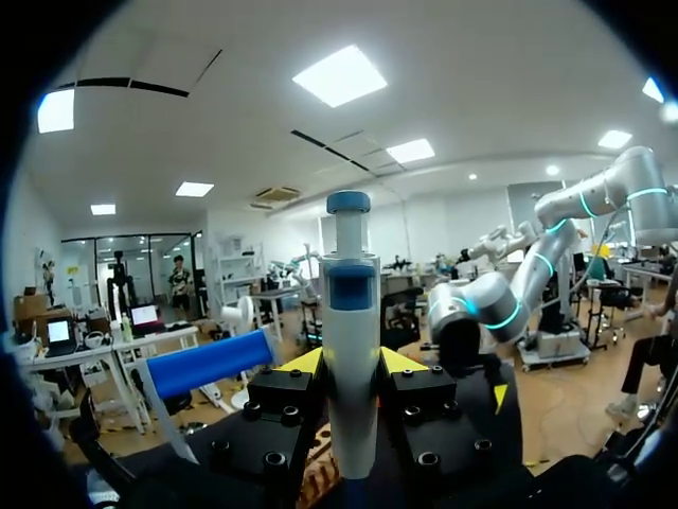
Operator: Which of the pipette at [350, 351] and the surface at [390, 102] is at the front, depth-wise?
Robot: pipette at [350, 351]
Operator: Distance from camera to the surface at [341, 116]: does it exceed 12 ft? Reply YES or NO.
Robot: NO
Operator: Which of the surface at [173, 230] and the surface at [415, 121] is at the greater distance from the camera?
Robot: surface at [173, 230]
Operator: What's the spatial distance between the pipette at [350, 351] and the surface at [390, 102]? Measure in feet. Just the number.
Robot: 8
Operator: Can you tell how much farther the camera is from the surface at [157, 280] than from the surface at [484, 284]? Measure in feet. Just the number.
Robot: 12
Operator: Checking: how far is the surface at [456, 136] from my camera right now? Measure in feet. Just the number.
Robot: 8
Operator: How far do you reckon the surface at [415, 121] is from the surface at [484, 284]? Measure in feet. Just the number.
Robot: 8
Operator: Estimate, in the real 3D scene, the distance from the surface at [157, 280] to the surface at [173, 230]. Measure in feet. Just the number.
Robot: 4
